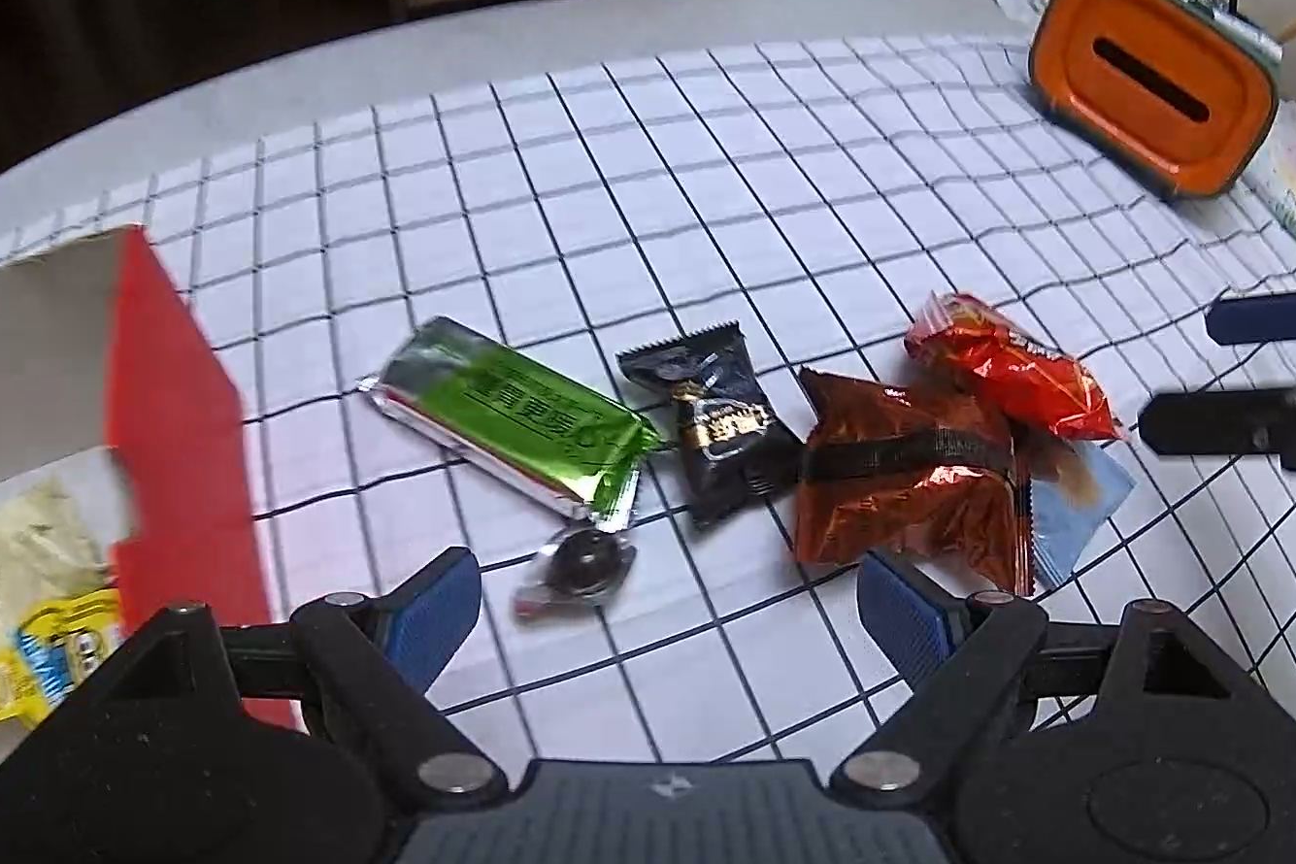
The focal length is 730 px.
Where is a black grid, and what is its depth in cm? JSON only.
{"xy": [678, 175], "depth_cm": 38.7}
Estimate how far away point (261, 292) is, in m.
0.314
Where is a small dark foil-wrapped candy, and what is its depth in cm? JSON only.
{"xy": [578, 570], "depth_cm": 24.5}
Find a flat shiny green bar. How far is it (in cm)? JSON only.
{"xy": [522, 412], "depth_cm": 26.8}
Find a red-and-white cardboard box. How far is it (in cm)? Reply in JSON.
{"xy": [178, 417], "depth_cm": 19.6}
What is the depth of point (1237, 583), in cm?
27.2
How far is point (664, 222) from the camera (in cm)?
36.3
